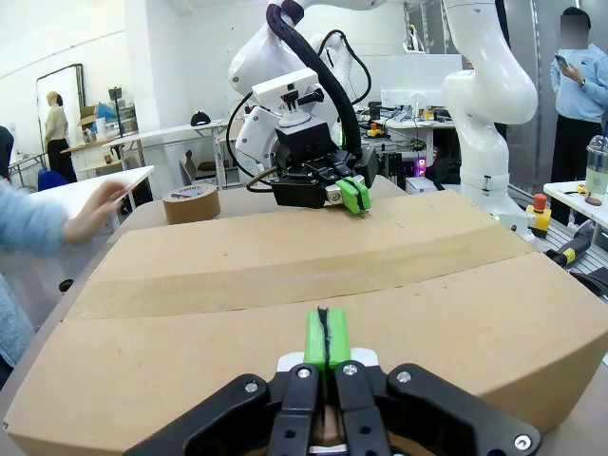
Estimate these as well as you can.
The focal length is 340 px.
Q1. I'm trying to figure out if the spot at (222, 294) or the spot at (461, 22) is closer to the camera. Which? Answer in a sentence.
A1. The nearer one is the spot at (222, 294).

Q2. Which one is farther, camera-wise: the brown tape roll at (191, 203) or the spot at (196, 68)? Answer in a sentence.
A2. The farther one is the spot at (196, 68).

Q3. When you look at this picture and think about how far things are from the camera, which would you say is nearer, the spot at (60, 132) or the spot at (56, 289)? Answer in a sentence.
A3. The spot at (56, 289) is nearer the lens.

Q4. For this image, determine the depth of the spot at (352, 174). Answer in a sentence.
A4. The camera is 0.37 m from the spot at (352, 174).

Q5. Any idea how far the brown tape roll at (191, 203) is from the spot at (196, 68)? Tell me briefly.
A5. approx 4.78 m

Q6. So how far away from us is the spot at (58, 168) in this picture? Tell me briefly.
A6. Roughly 3.78 m.

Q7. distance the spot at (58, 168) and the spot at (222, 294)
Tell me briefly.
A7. Straight line: 4.91 m.

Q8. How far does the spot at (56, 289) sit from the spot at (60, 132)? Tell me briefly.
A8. 2.85 m or so.

